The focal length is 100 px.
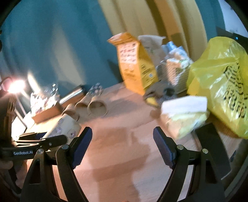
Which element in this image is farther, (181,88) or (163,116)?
(181,88)

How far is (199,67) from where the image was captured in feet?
0.67

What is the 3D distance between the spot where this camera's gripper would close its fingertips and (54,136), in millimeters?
130

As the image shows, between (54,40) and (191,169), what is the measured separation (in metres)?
0.75

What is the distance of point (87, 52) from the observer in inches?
17.36

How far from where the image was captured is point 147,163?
18.6cm

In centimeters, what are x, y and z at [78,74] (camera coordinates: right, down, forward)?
(-25.8, -15.8, 49.6)

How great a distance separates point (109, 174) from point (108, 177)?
1.1 cm

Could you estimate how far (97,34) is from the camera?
40.4 centimetres

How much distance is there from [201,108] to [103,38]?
0.52 meters

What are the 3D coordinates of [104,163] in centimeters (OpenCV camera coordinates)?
(-4.9, 16.4, 21.3)

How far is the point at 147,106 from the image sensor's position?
0.34 meters

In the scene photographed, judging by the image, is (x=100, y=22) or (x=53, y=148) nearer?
(x=53, y=148)

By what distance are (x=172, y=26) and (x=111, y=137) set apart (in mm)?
591

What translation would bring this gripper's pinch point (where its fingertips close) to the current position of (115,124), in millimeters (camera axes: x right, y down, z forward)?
(-29, 41, 191)

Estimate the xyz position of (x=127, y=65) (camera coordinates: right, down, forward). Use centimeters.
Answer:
(1.5, -14.9, 37.8)

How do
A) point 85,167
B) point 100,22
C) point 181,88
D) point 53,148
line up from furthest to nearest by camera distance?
point 100,22, point 181,88, point 85,167, point 53,148

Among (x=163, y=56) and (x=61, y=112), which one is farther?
(x=61, y=112)

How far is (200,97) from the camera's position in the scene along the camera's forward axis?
0.18 meters

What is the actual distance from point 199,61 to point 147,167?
0.34m

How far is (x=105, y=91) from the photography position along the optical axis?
0.54 metres

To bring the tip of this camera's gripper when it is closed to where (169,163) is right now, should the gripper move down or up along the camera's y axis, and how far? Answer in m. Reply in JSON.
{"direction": "down", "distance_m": 0.017}

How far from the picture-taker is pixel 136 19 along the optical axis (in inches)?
14.45

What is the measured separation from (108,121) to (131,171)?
19.9 centimetres

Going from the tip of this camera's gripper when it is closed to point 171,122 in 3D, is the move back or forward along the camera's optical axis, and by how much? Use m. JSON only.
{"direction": "forward", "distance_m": 0.080}

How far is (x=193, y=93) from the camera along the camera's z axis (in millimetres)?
210

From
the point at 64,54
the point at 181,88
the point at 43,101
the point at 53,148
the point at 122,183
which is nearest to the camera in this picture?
the point at 53,148
